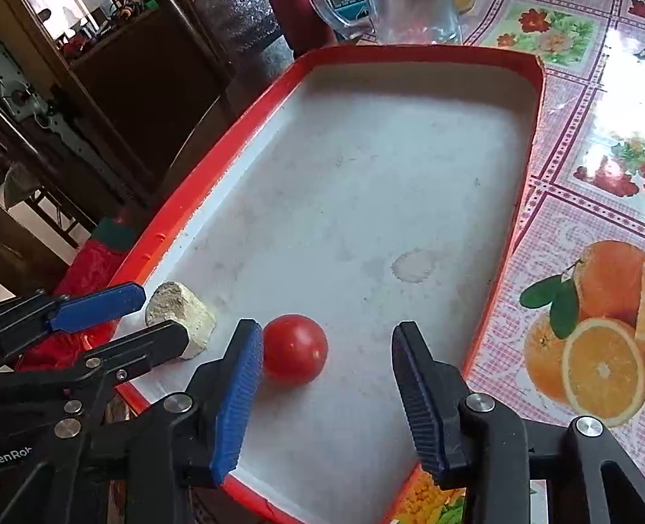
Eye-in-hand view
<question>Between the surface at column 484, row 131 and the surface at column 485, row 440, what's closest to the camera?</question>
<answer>The surface at column 485, row 440 sits closer.</answer>
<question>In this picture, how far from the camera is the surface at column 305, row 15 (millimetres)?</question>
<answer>The depth is 414 mm.</answer>
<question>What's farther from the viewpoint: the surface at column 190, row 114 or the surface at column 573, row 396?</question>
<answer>It's the surface at column 190, row 114.</answer>
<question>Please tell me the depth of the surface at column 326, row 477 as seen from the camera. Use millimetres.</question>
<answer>Roughly 145 mm.</answer>
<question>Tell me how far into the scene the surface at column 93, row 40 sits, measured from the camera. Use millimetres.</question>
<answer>The surface at column 93, row 40 sits about 869 mm away.</answer>
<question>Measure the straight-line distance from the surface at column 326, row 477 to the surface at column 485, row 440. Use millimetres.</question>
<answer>I'd say 100 mm.</answer>
